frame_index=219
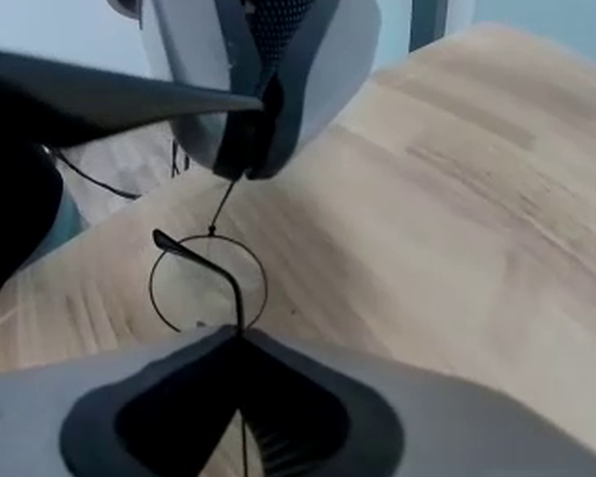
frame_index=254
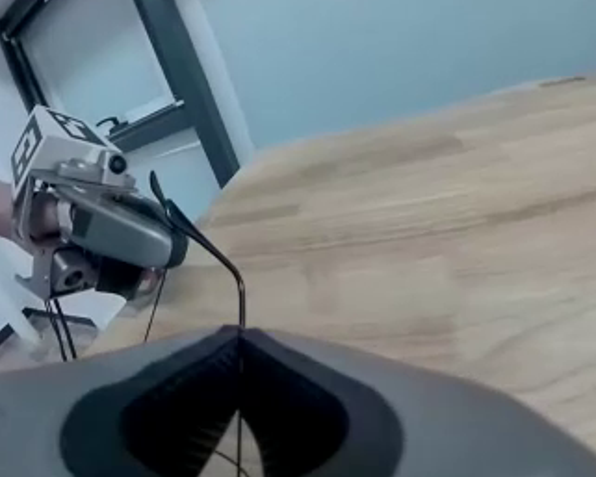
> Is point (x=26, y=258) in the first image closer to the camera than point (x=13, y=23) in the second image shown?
Yep
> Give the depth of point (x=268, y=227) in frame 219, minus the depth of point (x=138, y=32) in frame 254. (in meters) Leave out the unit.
-0.612
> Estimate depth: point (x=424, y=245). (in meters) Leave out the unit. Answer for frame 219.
0.149
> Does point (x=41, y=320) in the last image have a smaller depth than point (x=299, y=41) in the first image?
Nope
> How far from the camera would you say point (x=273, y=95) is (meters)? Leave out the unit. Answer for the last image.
0.911
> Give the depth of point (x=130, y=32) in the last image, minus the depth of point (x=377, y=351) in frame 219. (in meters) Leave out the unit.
0.652
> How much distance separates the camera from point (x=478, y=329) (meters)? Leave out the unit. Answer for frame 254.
0.155
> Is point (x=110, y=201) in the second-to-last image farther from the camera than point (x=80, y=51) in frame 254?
Yep
